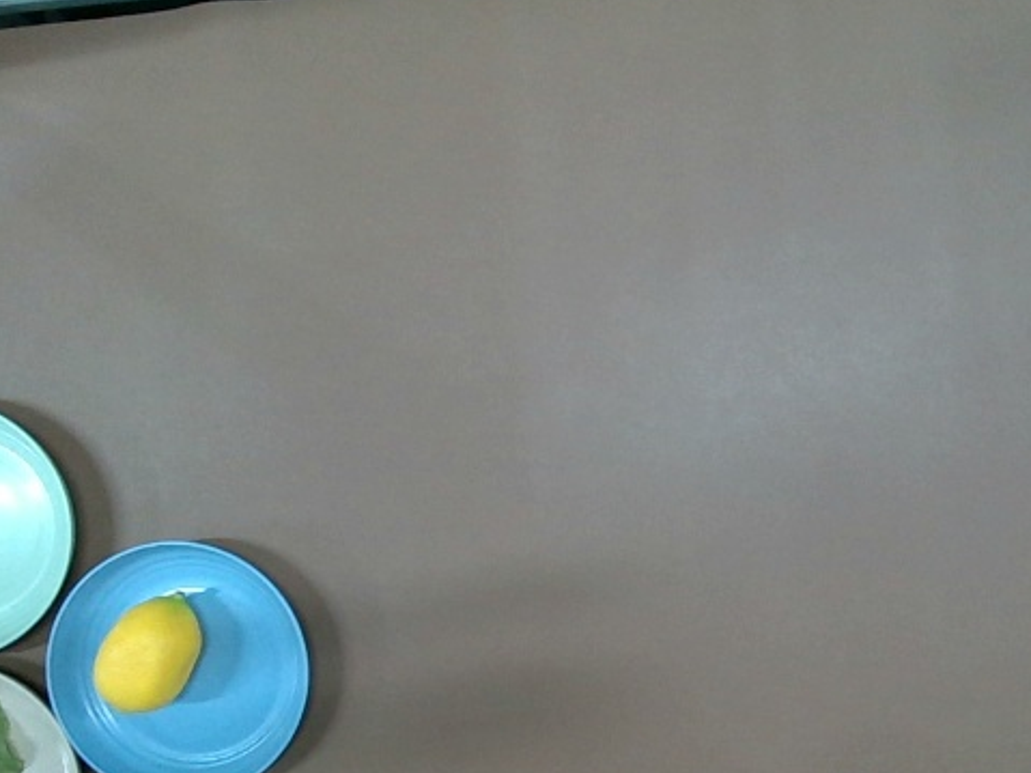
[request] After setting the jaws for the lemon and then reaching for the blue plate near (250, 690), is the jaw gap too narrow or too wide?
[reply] too narrow
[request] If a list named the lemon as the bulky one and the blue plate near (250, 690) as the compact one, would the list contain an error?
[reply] yes
